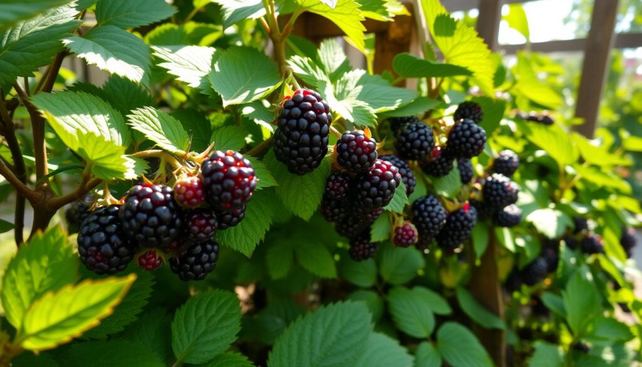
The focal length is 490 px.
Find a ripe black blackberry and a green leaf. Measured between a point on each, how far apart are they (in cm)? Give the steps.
Ripe black blackberry: at (302, 132), depth ≈ 17.9 cm
Green leaf: at (71, 312), depth ≈ 13.0 cm
Gap in the image plane ≈ 8.1 cm
Depth gap = 17.9 − 13.0 = 4.9 cm
Straight-line distance = √(gap in the image plane² + depth gap²) = √(8.1² + 4.9²) = 9.5 cm
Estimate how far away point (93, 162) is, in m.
0.164
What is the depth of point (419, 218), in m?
0.256
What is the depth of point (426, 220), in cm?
25.4
